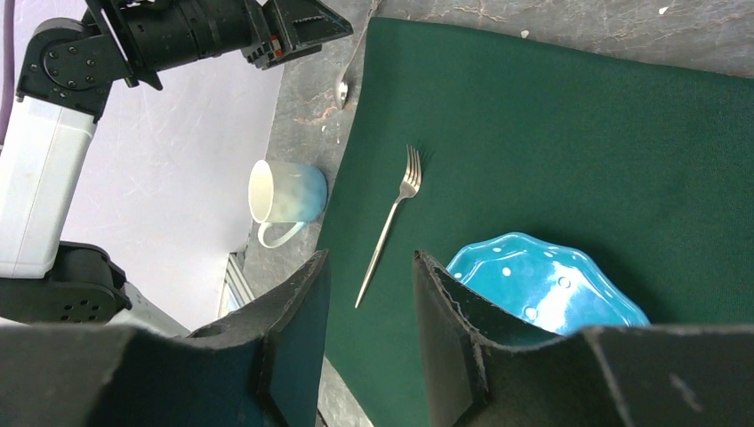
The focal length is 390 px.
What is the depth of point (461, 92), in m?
0.362
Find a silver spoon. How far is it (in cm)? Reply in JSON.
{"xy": [341, 84], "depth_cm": 53.0}
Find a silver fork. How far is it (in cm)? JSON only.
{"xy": [412, 178], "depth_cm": 41.6}
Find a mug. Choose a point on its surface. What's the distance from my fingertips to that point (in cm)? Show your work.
Where the fingertips would meet: pixel (370, 258), depth ≈ 15.0 cm
Mug: pixel (286, 184), depth ≈ 52.1 cm
Forward = object depth - fingertip depth = 52.1 - 15.0 = 37.1 cm
Right of the fingertips ≈ -11.8 cm
Down from the fingertips ≈ -5.8 cm
Distance = √(forward² + right² + down²) = √(37.1² + (-11.8)² + (-5.8)²) = 39.4 cm
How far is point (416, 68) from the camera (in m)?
0.404
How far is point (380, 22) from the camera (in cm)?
43.3
